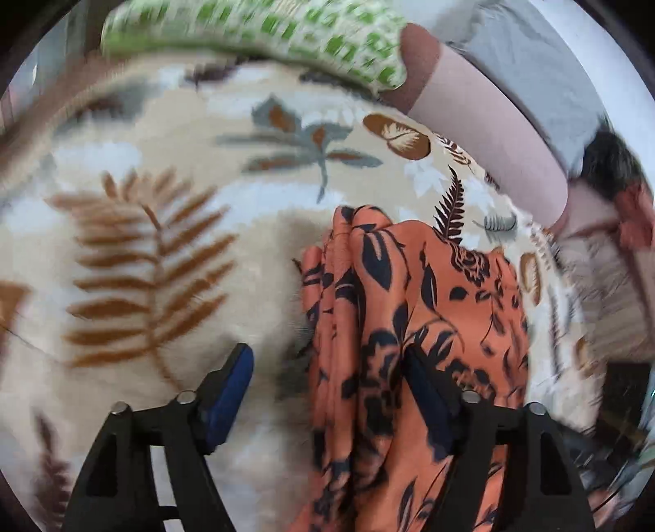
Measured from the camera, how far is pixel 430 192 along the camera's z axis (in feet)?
0.981

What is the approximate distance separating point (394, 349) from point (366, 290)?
29 millimetres

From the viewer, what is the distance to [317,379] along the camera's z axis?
119 mm

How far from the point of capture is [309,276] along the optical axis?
0.503 feet

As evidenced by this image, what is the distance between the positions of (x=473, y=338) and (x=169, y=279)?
20.1 cm

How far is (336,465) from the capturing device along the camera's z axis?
0.291ft

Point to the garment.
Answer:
(409, 312)

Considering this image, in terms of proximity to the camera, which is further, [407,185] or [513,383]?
[407,185]

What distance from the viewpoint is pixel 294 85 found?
26.9cm

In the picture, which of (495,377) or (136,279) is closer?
(136,279)

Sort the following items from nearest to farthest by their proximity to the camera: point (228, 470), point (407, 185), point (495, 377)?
point (228, 470) < point (495, 377) < point (407, 185)

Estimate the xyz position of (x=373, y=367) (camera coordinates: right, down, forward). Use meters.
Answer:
(0.019, 0.036, 0.099)

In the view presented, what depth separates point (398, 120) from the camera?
0.371 m

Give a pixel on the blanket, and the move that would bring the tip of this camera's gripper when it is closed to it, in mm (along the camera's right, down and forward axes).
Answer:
(163, 228), offset (-104, -69, 4)

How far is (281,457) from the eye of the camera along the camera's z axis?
11.0cm

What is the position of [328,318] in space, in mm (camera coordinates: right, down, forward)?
(1, 18, 120)

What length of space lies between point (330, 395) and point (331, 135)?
266 mm

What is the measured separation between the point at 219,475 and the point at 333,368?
0.085 meters

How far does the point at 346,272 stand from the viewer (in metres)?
0.119
